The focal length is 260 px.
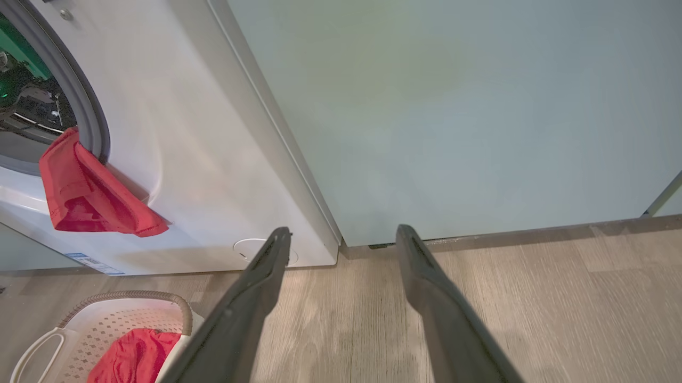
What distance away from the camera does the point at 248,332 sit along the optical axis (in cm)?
6.5

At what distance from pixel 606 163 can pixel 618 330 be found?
0.801 feet

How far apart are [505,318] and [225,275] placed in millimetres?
527

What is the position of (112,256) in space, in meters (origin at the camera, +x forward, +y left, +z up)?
(0.522, 0.473, -0.131)

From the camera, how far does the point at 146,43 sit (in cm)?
18.8

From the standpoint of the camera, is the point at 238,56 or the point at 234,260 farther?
the point at 234,260

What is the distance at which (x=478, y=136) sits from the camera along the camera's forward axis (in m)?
0.246

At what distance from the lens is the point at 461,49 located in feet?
0.614

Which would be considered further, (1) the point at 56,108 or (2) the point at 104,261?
(2) the point at 104,261

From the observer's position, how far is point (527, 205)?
323 millimetres

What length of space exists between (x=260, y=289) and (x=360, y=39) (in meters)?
0.182

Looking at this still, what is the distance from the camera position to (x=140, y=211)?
13.86 inches

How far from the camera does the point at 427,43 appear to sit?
0.185m

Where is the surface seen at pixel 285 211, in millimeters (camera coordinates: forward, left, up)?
(349, 74, -26)

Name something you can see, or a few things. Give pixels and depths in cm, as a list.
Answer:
- pale teal cabinet [452, 106]: 22.2 cm
- blue sticker [90, 262]: 56.3 cm
- washing machine [202, 149]: 26.9 cm
- grey door seal [91, 106]: 25.9 cm

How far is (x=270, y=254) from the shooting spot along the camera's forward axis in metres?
0.084

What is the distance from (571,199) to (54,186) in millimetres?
651

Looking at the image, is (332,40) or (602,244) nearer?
(332,40)
